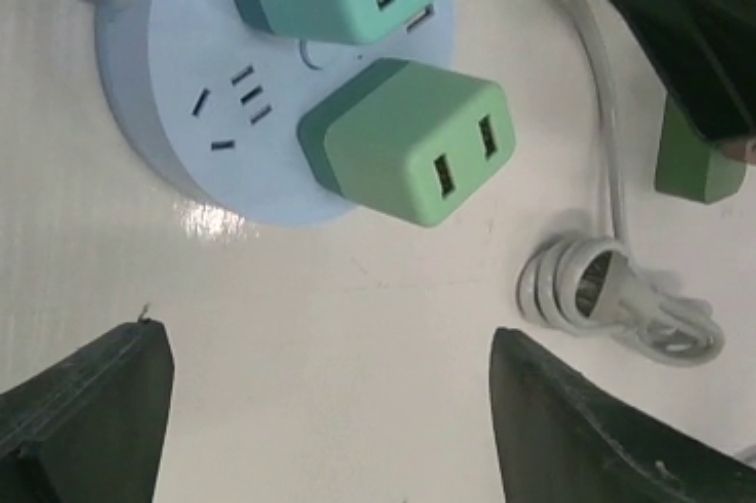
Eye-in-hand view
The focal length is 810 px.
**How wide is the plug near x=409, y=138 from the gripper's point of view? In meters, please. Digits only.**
0.054

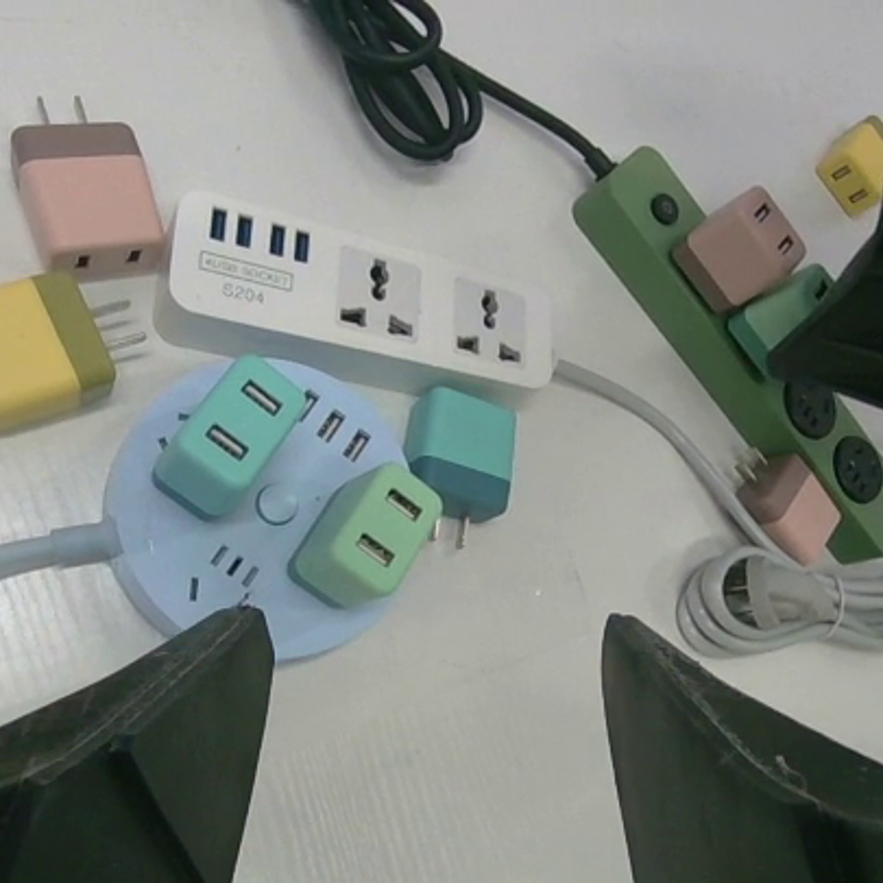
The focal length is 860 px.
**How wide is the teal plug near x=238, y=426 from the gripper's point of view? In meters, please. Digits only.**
0.025

